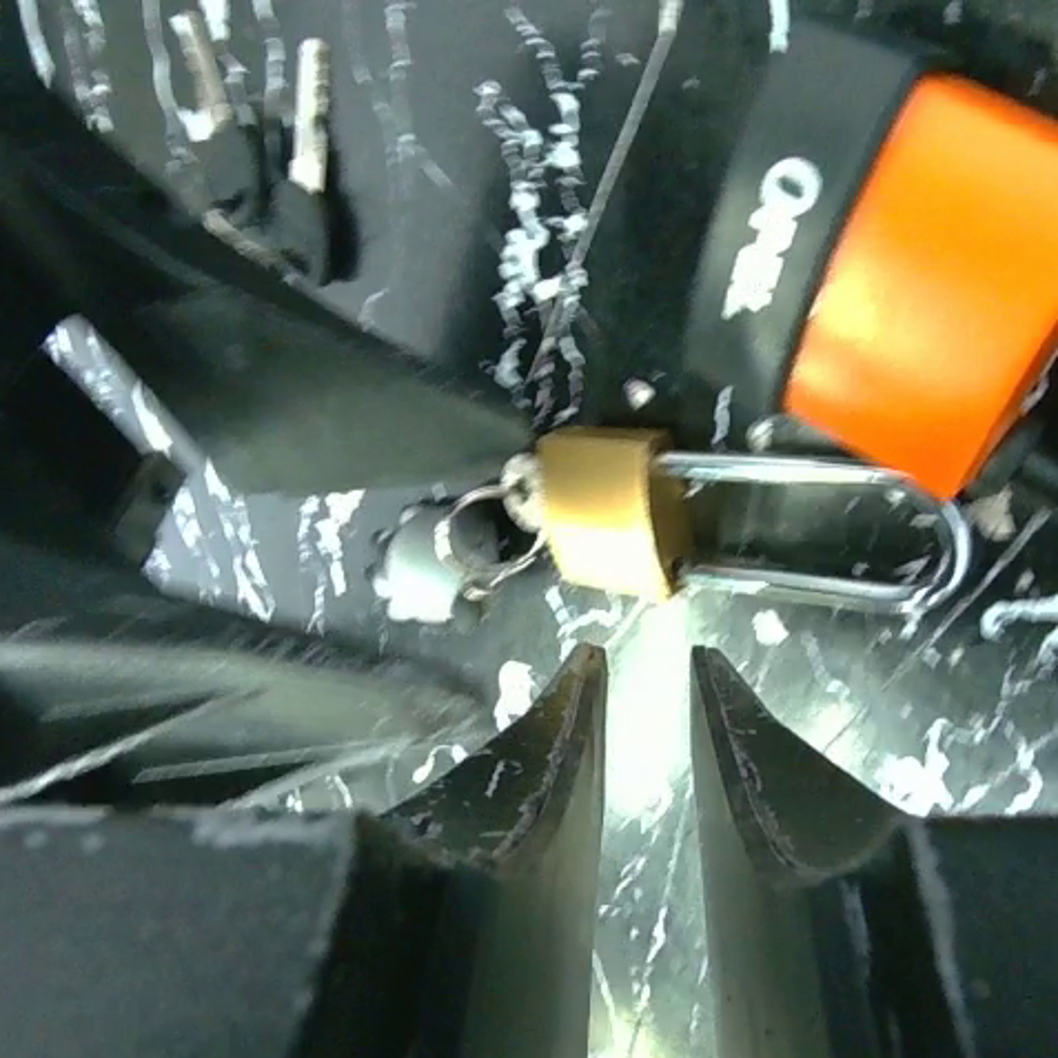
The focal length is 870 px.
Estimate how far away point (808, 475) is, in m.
0.135
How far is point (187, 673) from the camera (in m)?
0.122
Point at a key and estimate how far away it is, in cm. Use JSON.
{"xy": [302, 222], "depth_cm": 20.3}
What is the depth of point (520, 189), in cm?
16.0
